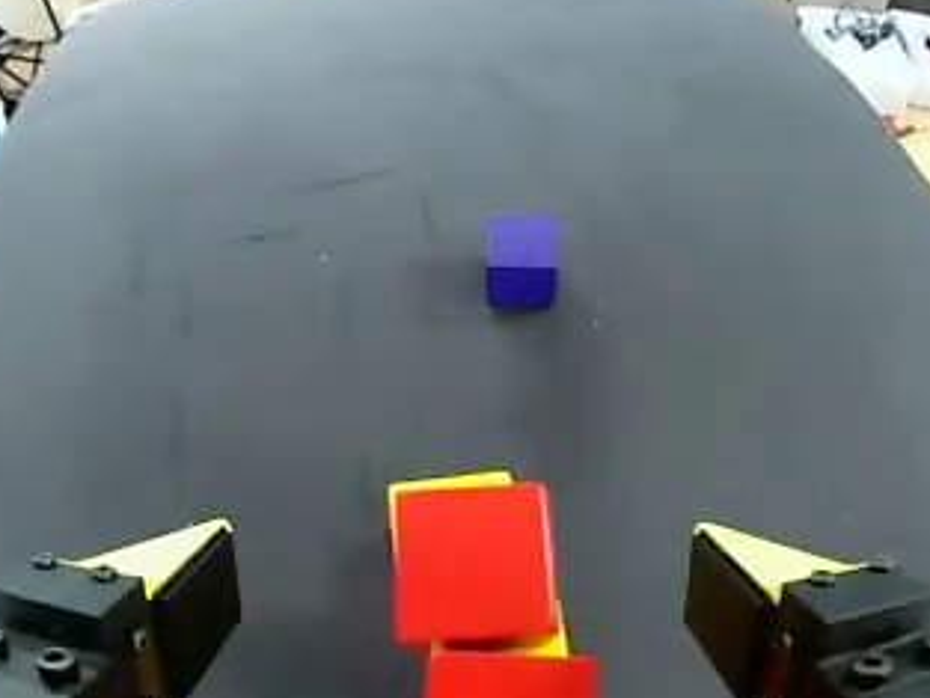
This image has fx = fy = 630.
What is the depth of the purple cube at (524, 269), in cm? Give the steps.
True size ≈ 4.2 cm
Edge pixels: (524, 215), (524, 307)
Size in the image = 307 − 215 = 92 px
Depth = focal length × true size ÷ size in the image = 630 × 4.2 ÷ 92 = 28.8 cm
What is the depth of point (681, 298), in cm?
29.1
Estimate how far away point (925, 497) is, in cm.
22.0
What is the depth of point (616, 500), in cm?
23.5
